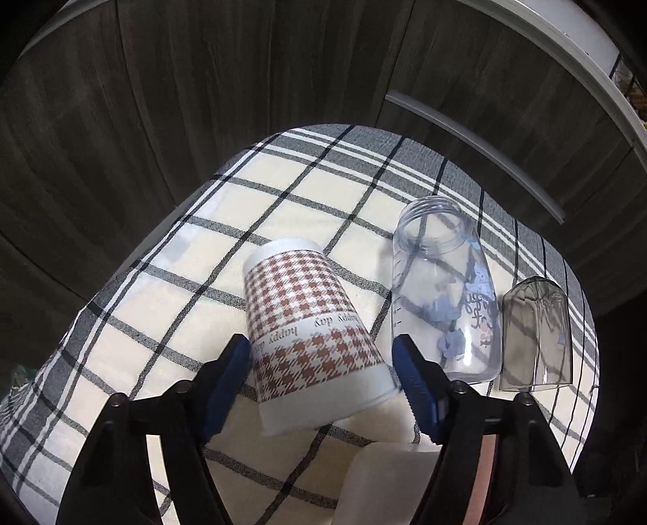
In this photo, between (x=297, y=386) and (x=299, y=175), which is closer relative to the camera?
(x=297, y=386)

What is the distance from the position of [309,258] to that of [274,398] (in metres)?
0.071

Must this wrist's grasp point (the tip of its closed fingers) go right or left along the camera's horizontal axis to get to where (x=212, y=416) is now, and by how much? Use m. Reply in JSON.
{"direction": "left", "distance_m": 0.036}

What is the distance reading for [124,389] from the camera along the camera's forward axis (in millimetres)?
119

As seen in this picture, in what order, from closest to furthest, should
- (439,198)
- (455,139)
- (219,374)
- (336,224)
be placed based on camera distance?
1. (219,374)
2. (439,198)
3. (336,224)
4. (455,139)

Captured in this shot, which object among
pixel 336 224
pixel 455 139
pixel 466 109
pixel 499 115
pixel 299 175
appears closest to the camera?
pixel 336 224

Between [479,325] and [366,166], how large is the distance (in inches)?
7.73

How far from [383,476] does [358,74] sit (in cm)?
73.3

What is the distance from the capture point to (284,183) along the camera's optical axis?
21.5 centimetres

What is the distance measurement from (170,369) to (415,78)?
0.682m

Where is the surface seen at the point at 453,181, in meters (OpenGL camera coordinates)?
(0.162, 0.114, -0.257)

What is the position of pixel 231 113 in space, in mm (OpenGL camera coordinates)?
(-267, 480, -593)

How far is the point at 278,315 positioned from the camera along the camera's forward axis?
0.106 meters

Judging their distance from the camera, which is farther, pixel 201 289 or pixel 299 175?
pixel 299 175

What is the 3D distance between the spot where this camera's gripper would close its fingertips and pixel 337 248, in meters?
0.082

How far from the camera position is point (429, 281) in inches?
4.93

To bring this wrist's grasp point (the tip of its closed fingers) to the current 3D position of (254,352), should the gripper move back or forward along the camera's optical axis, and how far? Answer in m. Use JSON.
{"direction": "back", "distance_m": 0.023}

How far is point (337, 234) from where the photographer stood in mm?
197

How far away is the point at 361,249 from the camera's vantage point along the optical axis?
194mm

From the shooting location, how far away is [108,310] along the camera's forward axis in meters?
0.141

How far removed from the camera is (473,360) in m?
0.104

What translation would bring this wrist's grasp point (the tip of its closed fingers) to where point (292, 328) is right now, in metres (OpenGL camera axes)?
(-0.011, 0.012, 0.030)

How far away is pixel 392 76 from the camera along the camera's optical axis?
0.445m

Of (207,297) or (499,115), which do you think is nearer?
(207,297)

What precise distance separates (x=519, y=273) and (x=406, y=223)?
0.175 meters

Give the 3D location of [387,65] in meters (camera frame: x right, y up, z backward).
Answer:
(0.162, 0.504, -0.425)

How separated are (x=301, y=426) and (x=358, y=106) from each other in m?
0.722
